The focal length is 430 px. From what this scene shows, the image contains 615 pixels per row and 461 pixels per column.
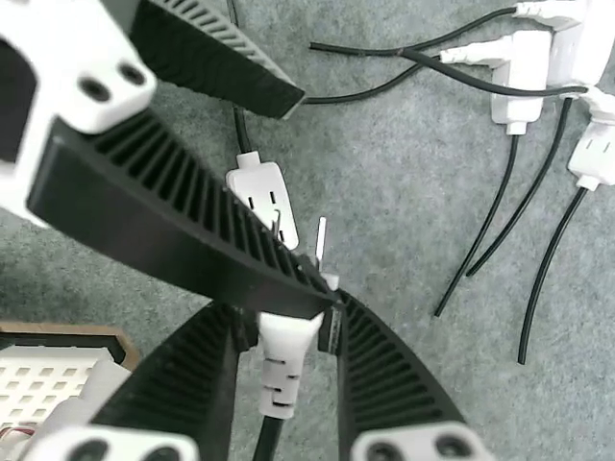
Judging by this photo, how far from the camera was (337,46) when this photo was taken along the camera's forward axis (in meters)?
0.244

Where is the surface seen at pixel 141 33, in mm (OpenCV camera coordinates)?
(-48, -55, 120)

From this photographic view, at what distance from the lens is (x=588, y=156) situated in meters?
0.287

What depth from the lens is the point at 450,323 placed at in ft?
0.982

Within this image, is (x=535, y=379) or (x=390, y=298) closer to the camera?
(x=390, y=298)

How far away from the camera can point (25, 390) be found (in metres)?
0.223

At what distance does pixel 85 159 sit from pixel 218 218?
2.6 centimetres

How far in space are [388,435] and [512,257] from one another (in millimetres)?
260

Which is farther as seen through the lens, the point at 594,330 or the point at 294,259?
the point at 594,330

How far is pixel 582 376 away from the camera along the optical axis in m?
0.340

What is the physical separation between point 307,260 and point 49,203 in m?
0.053

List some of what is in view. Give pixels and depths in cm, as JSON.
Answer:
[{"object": "plug", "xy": [289, 351], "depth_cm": 11.8}]

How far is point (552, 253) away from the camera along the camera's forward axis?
0.301 m

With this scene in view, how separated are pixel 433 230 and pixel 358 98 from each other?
98mm

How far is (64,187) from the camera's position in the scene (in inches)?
2.94

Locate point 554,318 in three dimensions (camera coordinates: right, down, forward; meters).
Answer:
(0.177, 0.065, 0.322)

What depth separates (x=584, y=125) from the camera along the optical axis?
11.75 inches

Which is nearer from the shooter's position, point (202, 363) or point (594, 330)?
point (202, 363)
